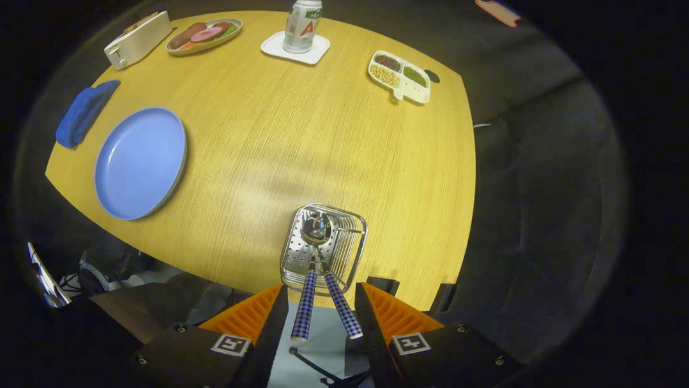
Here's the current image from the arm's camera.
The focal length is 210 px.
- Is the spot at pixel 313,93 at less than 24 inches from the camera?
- yes
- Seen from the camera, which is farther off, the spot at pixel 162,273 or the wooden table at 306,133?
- the spot at pixel 162,273
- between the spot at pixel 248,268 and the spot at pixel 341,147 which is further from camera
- the spot at pixel 341,147
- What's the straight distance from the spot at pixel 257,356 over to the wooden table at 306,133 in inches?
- 13.0 inches
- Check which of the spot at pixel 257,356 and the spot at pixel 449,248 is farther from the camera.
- the spot at pixel 449,248
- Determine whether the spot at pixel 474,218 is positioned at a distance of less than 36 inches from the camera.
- yes
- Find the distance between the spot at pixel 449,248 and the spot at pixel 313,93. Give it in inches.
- 16.5 inches
